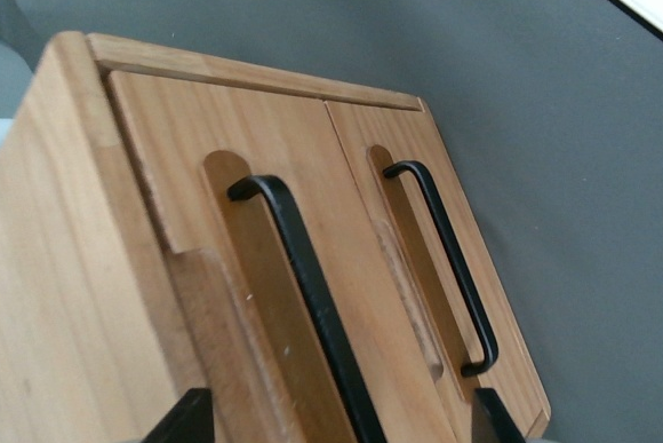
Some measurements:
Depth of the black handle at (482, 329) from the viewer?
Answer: 31.3 centimeters
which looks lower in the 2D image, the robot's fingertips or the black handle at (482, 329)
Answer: the robot's fingertips
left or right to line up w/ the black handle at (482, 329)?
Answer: right
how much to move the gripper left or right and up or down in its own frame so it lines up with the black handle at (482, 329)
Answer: 9.2 centimeters to the right, then 2.7 centimeters down
